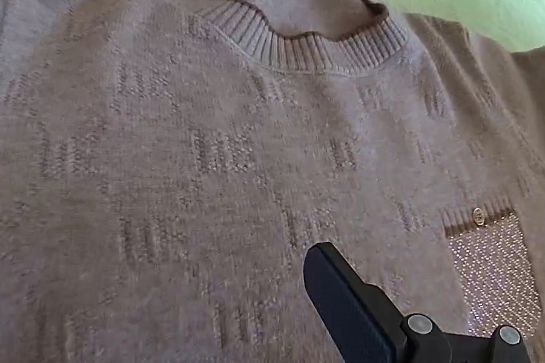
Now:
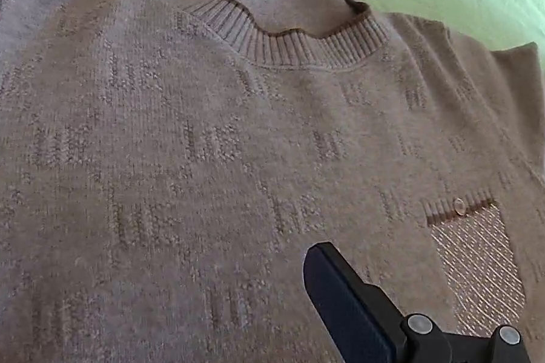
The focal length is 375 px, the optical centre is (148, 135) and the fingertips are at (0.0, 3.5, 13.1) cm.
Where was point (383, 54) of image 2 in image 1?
[401, 57]
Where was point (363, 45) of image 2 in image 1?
[381, 47]
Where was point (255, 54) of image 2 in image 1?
[270, 58]
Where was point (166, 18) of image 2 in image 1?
[177, 22]
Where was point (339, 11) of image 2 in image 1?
[356, 13]
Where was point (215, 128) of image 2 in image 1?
[228, 137]
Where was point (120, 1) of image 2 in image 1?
[129, 4]
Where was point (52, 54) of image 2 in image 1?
[59, 60]
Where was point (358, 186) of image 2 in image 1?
[375, 196]
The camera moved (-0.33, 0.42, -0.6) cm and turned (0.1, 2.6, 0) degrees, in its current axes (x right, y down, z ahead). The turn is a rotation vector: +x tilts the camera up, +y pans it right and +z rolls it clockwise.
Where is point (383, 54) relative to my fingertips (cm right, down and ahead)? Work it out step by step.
In image 1: (401, 57)
Lens distortion: too large to triangulate
Depth by eye ≈ 20.7 cm
Right of the camera ≈ 15.5 cm
Down from the camera ≈ -5.3 cm
Offset = (right, down, depth) − fingertips = (15.5, -5.3, 20.7) − (0.0, 3.5, 13.1) = (15.5, -8.8, 7.6) cm
Would the fingertips close on that exact spot? no
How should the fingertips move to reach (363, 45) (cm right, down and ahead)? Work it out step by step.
In image 1: (381, 47)
Lens distortion: too large to triangulate
Depth by eye ≈ 20.7 cm
Right of the camera ≈ 13.8 cm
Down from the camera ≈ -5.8 cm
Offset = (right, down, depth) − fingertips = (13.8, -5.8, 20.7) − (0.0, 3.5, 13.1) = (13.8, -9.3, 7.6) cm
Would the fingertips close on that exact spot? no
